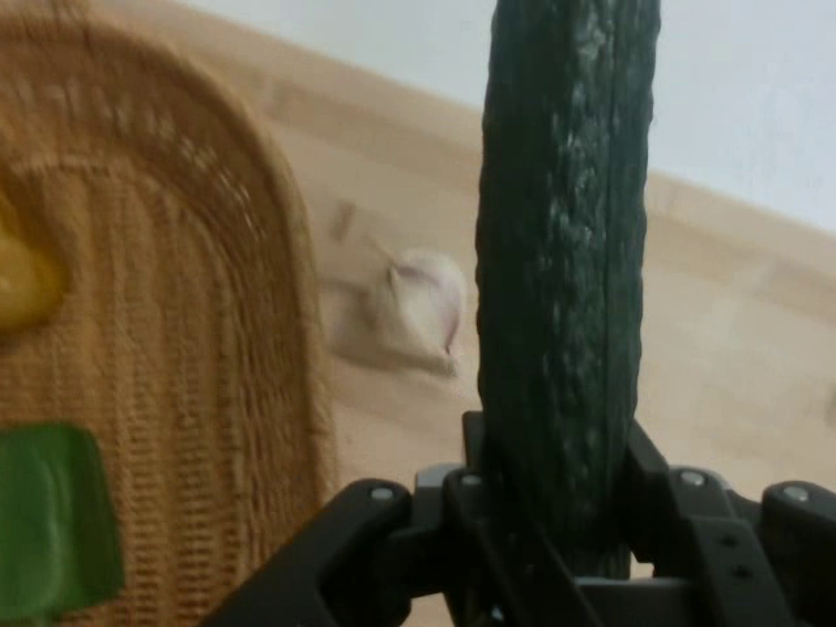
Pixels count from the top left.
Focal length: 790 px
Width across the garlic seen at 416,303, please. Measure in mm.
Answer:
44 millimeters
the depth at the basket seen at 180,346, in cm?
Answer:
36.0 centimeters
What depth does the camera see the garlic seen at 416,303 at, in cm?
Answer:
34.1 centimeters
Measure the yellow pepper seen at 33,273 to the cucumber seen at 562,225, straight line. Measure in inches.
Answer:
10.6 inches
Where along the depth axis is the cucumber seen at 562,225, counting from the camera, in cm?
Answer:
13.8 centimeters
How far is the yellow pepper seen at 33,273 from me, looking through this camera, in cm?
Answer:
33.2 centimeters
